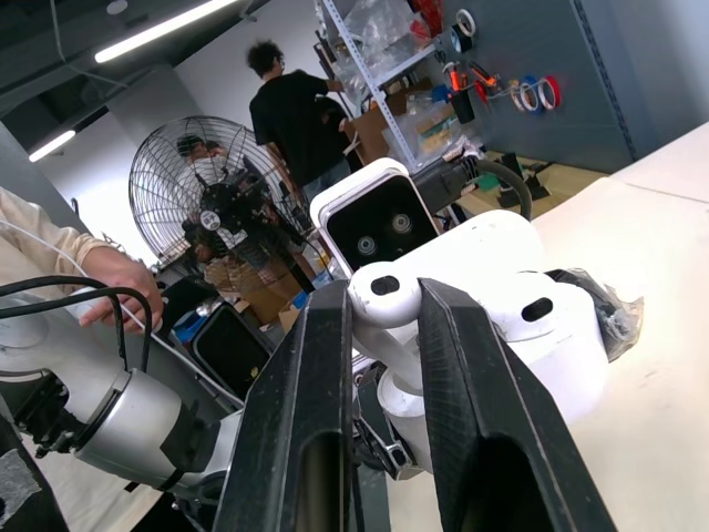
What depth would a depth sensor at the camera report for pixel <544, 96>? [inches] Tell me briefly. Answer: It's 43.6 in away.
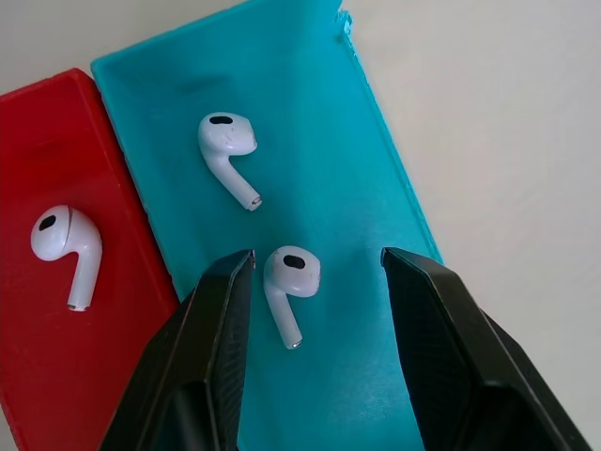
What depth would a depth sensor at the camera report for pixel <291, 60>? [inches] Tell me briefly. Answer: It's 5.0 in away.
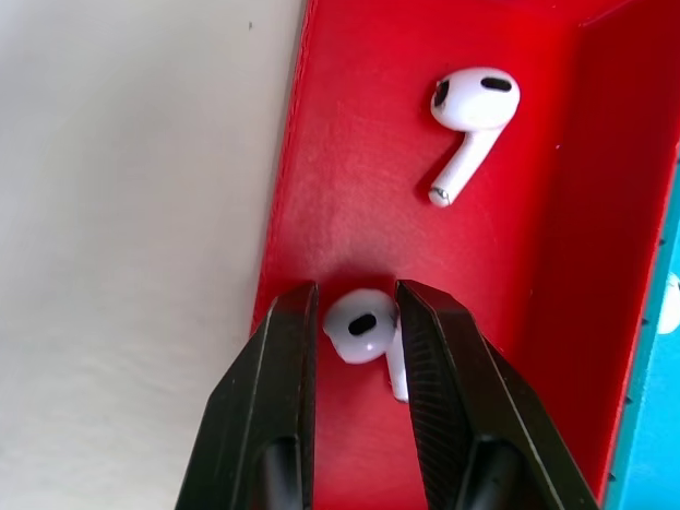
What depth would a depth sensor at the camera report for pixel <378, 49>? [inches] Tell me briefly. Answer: It's 4.3 in away.
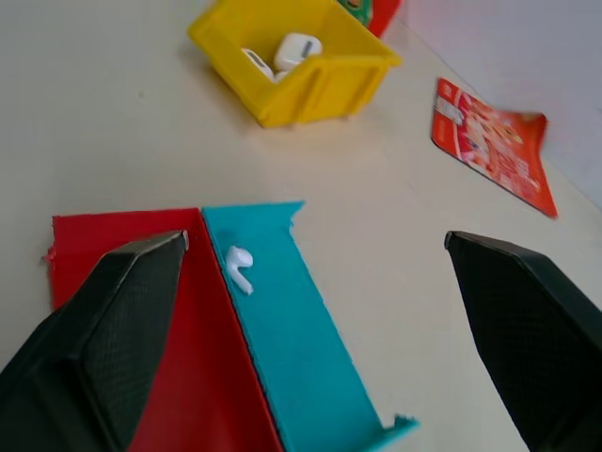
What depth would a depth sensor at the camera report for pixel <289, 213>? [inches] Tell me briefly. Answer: It's 10.2 in away.
